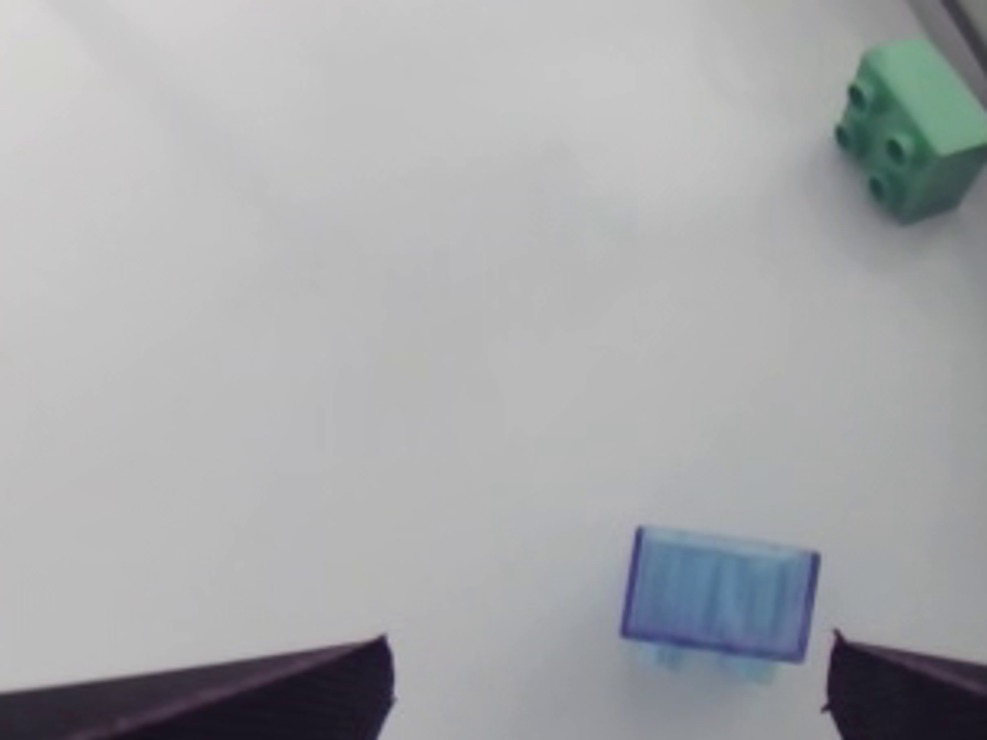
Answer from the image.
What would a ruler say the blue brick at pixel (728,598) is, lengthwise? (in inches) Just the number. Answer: 1.2
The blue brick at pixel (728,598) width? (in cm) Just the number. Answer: 1.9
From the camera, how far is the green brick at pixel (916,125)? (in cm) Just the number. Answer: 13.4
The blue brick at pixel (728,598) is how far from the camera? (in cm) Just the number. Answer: 11.9
